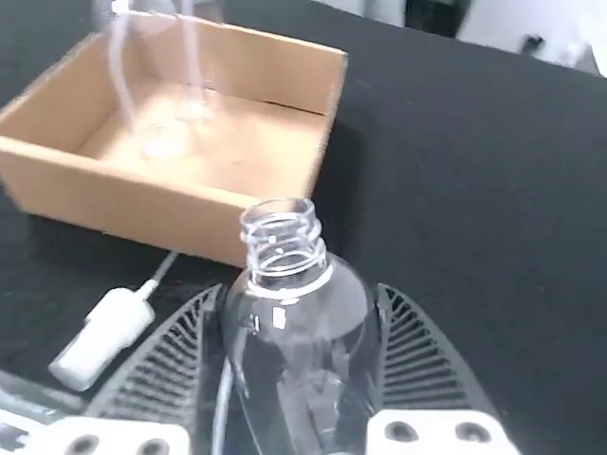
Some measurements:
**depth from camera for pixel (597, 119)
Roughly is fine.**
333mm

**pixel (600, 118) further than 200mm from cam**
yes

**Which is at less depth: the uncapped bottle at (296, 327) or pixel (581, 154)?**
the uncapped bottle at (296, 327)

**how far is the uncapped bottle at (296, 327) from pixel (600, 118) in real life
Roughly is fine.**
348mm

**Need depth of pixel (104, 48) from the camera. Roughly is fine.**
277mm

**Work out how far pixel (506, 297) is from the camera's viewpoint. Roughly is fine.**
233mm

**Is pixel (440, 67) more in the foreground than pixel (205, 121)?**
no

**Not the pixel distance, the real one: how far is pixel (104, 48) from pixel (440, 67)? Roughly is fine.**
256mm

